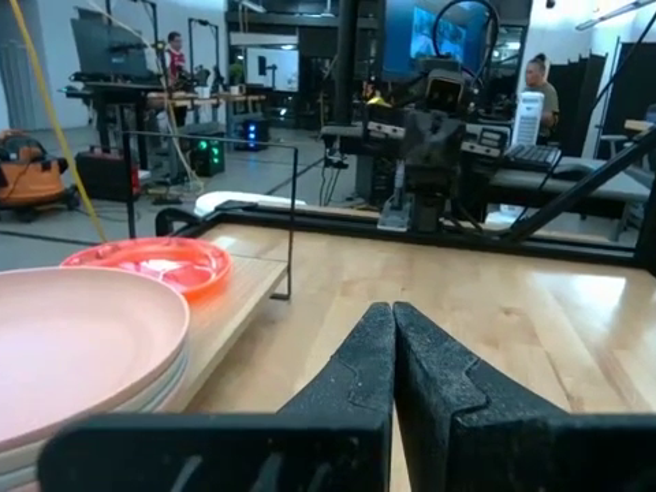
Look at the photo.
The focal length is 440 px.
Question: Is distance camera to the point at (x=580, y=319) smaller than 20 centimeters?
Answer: no

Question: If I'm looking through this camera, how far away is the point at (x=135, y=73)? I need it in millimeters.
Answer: around 4344 millimeters

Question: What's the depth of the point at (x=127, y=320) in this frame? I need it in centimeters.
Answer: around 31.9 centimeters

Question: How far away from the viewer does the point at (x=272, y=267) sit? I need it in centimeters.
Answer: around 50.9 centimeters

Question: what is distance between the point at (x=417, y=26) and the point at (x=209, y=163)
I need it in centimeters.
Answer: around 420.0 centimeters

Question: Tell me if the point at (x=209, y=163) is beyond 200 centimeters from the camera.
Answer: yes

